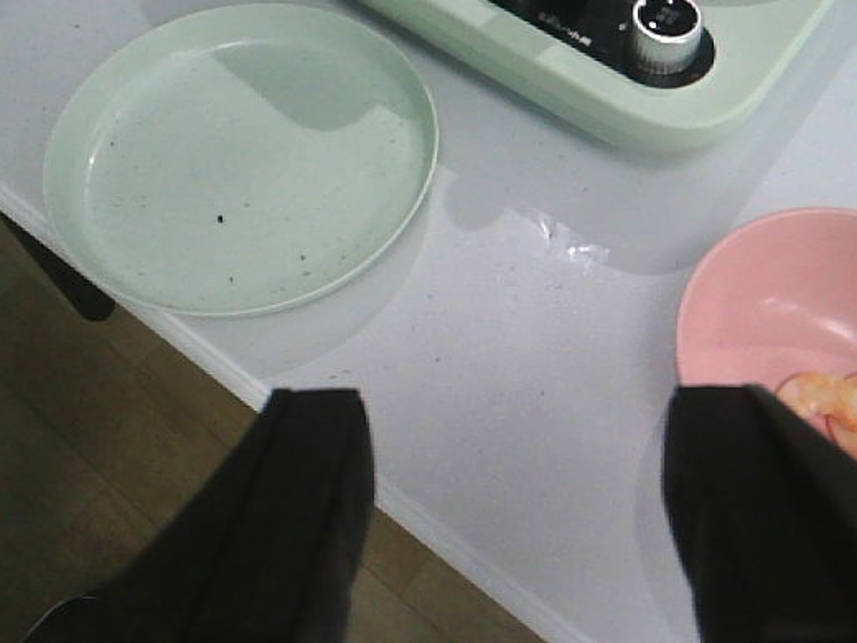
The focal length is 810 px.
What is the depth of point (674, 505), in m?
0.106
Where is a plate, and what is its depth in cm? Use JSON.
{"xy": [243, 157], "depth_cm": 40.7}
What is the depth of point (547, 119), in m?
0.428
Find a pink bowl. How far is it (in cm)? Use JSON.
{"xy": [810, 289], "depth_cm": 35.1}
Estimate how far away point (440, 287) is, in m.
0.376
